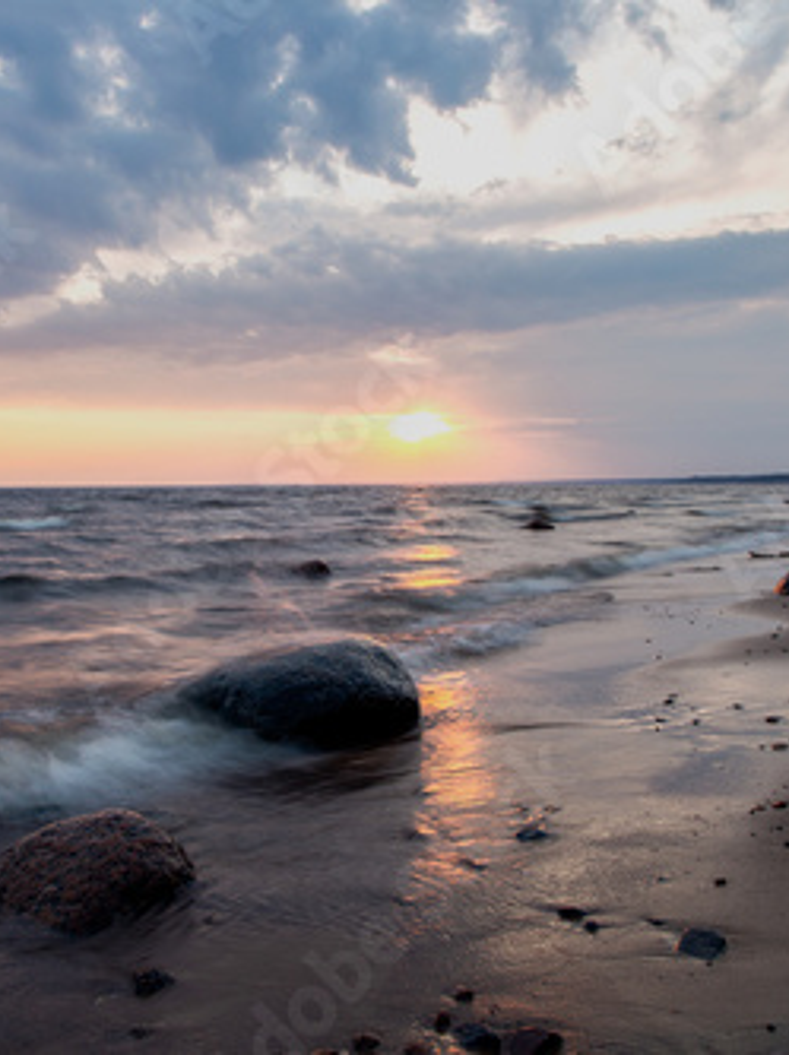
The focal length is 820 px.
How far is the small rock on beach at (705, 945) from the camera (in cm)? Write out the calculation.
Endpoints: (679, 937), (726, 951)
Actual size ≈ 18.2 cm
Apparent size = √((726 − 679)² + (951 − 937)²) = 49 px
Depth = focal length × actual size / apparent size = 820 × 18.2 / 49 = 304.6 cm
